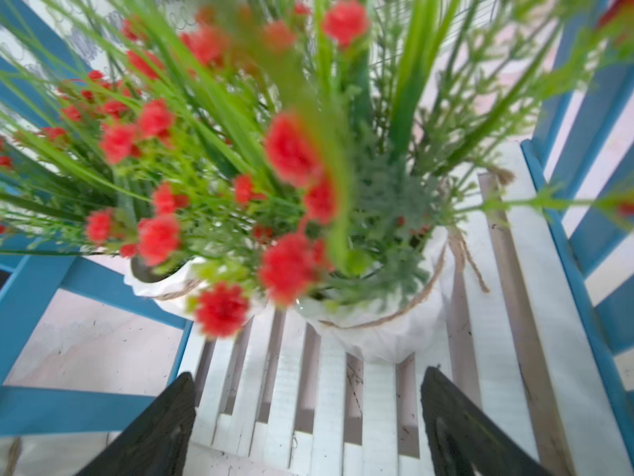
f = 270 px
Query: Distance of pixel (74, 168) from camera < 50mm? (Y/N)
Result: N
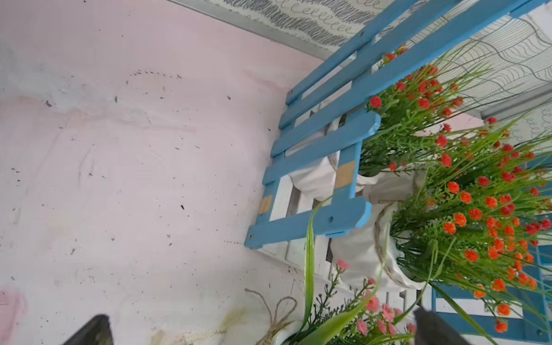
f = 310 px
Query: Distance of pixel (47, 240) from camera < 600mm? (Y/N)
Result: Y
